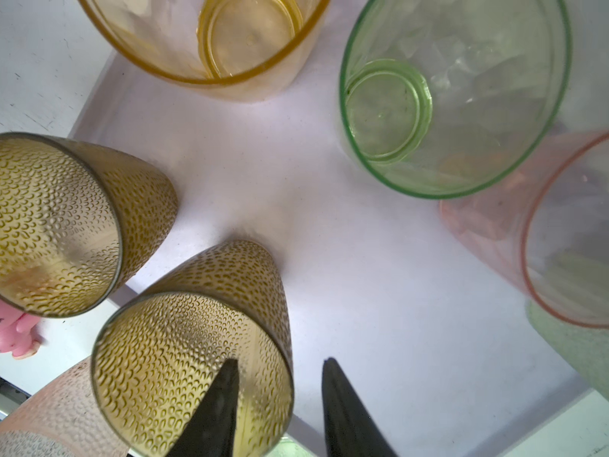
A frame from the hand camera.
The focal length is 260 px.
- Give me the range from the camera to the spot at [92, 225]. [mm]
- Relative to the camera, the spot at [92, 225] sits at a depth of 152mm.
- Give me the range from the camera to the spot at [84, 194]. [mm]
- Relative to the camera, the spot at [84, 194] sits at a depth of 146mm.
- Give me the range from the camera to the spot at [211, 187]. [mm]
- Relative to the camera, the spot at [211, 187] sits at a depth of 168mm.
- Give me the range from the camera to the spot at [394, 327]. [mm]
- Relative to the camera, the spot at [394, 327] sits at a depth of 199mm.
- Give me the range from the camera to the spot at [72, 414]. [mm]
- Relative to the camera, the spot at [72, 414] sits at a depth of 135mm.
- Give me the range from the camera to the spot at [46, 407]. [mm]
- Relative to the camera, the spot at [46, 407] sits at a depth of 133mm.
- Estimate, in the real 3D scene, the distance from the spot at [46, 407] to the spot at [84, 194]. [mm]
- Between the spot at [46, 407] and the spot at [84, 194], the distance is 116mm.
- Depth reading at the spot at [80, 97]? [mm]
- The spot at [80, 97] has a depth from the camera of 154mm.
